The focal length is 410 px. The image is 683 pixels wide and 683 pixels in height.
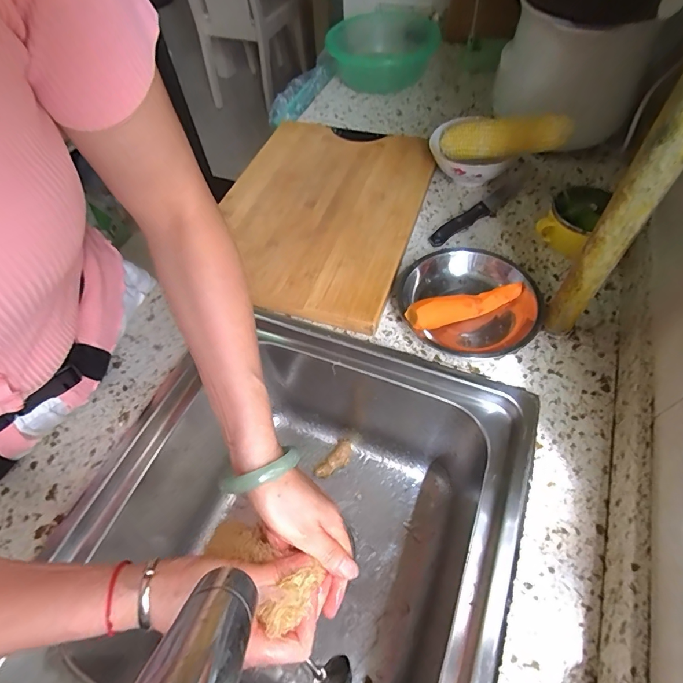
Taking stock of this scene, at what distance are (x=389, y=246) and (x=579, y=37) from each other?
365mm

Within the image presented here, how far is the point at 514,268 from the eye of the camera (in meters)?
0.516

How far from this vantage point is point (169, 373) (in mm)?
492

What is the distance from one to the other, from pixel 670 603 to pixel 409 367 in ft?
0.946

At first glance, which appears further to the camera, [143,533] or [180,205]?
[143,533]

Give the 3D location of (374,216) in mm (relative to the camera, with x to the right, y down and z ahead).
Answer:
(47, -178, 589)

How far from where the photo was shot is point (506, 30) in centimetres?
85.5

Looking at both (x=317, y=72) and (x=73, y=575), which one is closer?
(x=73, y=575)

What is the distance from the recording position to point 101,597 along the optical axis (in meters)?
0.267

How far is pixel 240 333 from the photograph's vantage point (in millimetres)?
335

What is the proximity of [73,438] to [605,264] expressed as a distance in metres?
0.570

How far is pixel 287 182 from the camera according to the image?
647 mm

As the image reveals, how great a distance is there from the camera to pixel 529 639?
1.094 feet

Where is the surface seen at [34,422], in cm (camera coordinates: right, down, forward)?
(-28.6, 7.6, 38.6)

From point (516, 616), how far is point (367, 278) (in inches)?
14.77

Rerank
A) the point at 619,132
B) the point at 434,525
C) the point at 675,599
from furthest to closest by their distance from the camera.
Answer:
the point at 619,132
the point at 434,525
the point at 675,599

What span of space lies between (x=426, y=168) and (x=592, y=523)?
0.516 metres

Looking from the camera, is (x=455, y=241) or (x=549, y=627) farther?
(x=455, y=241)

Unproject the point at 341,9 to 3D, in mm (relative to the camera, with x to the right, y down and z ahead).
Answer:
(-1, -844, 1053)

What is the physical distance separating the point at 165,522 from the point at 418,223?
531mm

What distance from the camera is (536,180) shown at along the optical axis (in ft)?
2.114

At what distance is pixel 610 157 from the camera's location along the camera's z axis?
0.659 metres

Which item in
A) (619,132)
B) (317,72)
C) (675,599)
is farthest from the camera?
(317,72)
